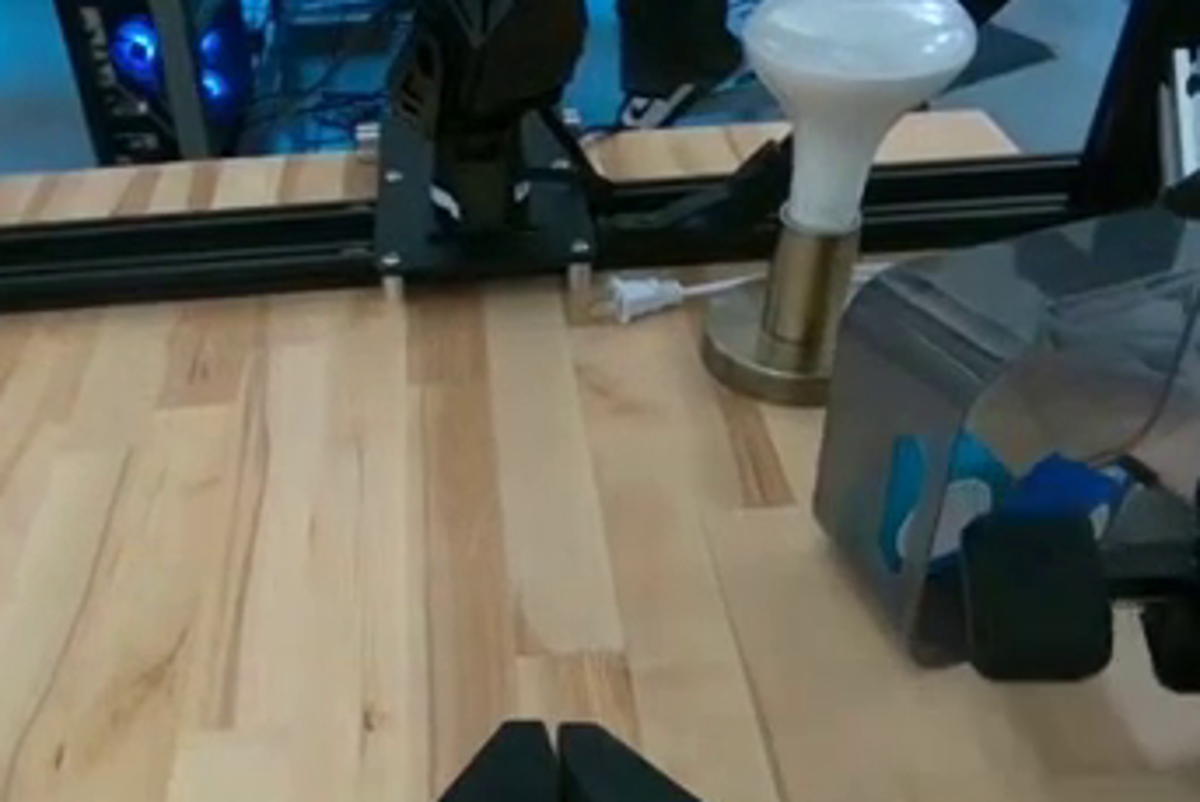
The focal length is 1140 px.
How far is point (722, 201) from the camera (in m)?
0.65
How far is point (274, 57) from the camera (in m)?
2.75
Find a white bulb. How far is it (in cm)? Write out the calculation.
Position in the image: (858, 40)
Edge pixels: (746, 25), (890, 124)
Size in the image = sqrt((890 - 746)^2 + (124 - 25)^2) = 175 px
Physical size ≈ 7.3 cm
Distance from the camera = focal length * physical size / size in the image = 1140 * 7.3 / 175 = 47.6 cm
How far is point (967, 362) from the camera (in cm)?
37.9
